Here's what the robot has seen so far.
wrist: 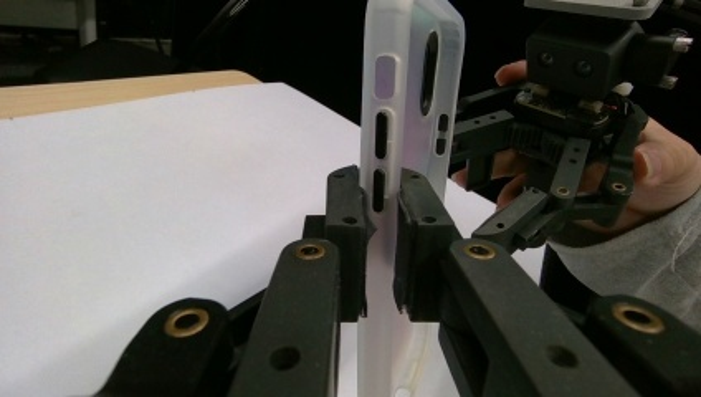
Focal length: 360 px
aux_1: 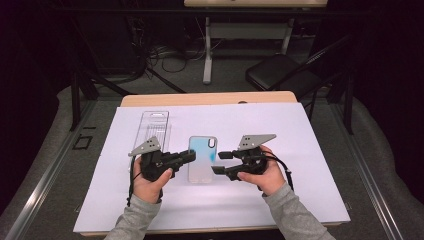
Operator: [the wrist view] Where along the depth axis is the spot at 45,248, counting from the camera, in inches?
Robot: 9.5 inches
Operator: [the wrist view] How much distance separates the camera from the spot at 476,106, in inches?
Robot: 8.7 inches
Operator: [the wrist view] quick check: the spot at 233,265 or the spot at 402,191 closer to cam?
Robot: the spot at 402,191
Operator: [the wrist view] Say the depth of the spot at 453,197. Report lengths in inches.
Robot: 20.1 inches
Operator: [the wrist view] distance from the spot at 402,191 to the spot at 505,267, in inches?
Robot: 1.4 inches
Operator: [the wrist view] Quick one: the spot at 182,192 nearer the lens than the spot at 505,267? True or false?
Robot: false
